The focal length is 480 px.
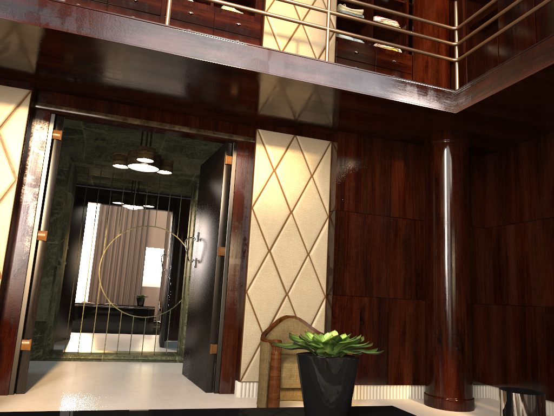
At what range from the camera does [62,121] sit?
3245mm

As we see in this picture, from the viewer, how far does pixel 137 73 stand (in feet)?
9.40

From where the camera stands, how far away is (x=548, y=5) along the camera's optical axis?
3.32m

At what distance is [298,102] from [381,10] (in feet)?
2.70

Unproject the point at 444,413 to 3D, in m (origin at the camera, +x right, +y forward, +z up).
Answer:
(1.07, 3.06, -1.31)

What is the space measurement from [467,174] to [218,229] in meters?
1.85

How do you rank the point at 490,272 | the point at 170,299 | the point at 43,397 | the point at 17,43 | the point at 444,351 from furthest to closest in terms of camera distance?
the point at 170,299
the point at 490,272
the point at 444,351
the point at 43,397
the point at 17,43

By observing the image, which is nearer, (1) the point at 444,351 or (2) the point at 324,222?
(1) the point at 444,351

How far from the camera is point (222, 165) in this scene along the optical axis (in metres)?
3.60

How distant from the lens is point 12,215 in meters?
2.92

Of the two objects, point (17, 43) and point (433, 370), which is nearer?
point (17, 43)

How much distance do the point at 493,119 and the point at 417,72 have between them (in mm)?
1076

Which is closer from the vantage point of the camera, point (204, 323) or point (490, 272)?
point (204, 323)

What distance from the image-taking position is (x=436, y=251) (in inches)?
133

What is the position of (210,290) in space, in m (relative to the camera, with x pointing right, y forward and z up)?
(-0.48, 3.48, -0.60)

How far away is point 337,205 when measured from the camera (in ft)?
11.5

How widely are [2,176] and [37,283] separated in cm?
69

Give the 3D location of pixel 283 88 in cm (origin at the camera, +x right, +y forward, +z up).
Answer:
(4, 295, 73)

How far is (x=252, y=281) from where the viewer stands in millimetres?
3322

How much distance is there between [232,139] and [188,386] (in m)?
1.82

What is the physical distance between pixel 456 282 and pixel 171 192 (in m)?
3.08

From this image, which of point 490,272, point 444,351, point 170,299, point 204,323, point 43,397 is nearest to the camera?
point 43,397

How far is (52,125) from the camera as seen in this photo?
3196mm
